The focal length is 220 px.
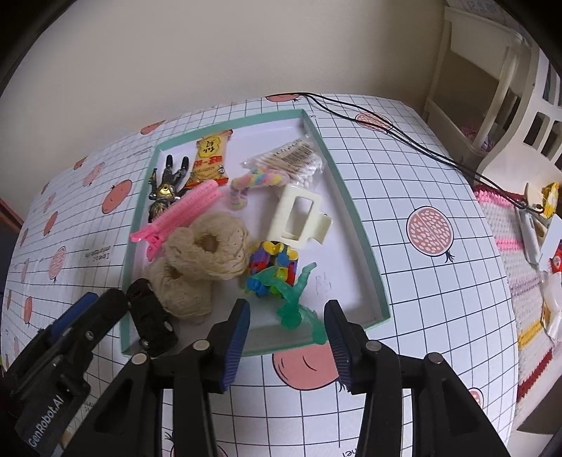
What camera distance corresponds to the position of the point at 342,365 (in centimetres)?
7.9

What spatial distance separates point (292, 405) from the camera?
0.141 metres

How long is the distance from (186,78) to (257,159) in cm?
33.9

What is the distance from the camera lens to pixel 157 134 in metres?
0.337

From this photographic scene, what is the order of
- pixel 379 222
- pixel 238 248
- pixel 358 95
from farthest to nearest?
1. pixel 358 95
2. pixel 379 222
3. pixel 238 248

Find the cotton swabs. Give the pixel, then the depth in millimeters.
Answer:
(294,160), 207 millimeters

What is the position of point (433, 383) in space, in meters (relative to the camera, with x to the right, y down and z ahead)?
(0.052, 0.048, 0.051)

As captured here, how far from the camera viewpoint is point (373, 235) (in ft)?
0.667

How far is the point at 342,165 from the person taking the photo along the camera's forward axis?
0.249 m

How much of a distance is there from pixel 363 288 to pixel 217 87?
47.9 cm

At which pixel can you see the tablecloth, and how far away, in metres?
(421,168), 0.243 metres

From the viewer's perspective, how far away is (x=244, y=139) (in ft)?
0.923

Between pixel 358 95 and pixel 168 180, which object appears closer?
pixel 168 180

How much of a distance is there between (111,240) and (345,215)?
0.302 meters

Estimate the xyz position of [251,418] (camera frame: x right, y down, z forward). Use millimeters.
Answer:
(-28, 141, 136)

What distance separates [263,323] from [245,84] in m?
0.463

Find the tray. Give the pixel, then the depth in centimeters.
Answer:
(344, 196), 19.8 centimeters

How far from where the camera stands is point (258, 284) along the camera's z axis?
152 mm

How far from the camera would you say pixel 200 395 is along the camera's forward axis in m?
0.052

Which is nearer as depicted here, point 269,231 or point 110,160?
point 269,231
